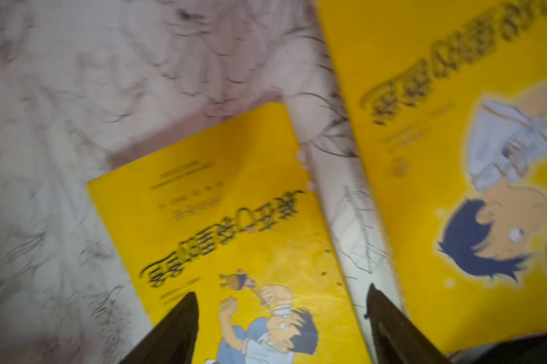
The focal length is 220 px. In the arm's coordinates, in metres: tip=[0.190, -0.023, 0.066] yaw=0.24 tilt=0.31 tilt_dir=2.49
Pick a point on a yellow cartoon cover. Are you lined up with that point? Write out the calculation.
Yellow cartoon cover: at (211, 214)
Going straight down, the gripper lands at: (294, 248)
Offset right in the image ≈ -0.053 m
Offset up in the image ≈ 0.019 m
Image right, in the arm's axes = (cos(yaw), sin(yaw)) = (cos(0.24), sin(0.24)) = (0.971, 0.238)
Image up, in the arm's axes = (-sin(yaw), cos(yaw)) = (-0.238, 0.971)
Move = offset right * image right + offset up * image up = -0.053 * (0.971, 0.238) + 0.019 * (-0.238, 0.971) = (-0.056, 0.006) m
Goal = tip + move = (0.190, -0.023) + (-0.056, 0.006) = (0.134, -0.017) m
Distance to move = sqrt((-0.056)^2 + 0.006^2) = 0.056 m
Lined up (within 0.02 m)? 0.056 >= 0.02, so no
